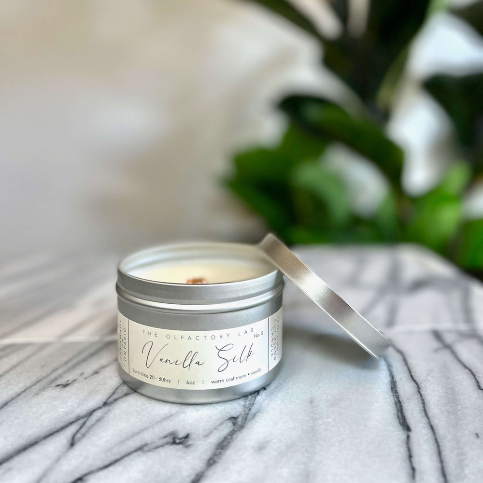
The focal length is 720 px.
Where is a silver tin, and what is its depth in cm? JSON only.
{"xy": [195, 314], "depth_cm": 32.0}
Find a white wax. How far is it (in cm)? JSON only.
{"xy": [203, 270], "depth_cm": 39.9}
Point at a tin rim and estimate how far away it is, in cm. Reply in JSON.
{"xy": [196, 291], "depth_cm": 32.0}
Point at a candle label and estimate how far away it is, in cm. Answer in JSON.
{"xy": [200, 353], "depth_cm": 32.2}
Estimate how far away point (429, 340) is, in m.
0.406
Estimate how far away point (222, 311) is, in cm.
32.3
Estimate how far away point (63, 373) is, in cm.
36.2
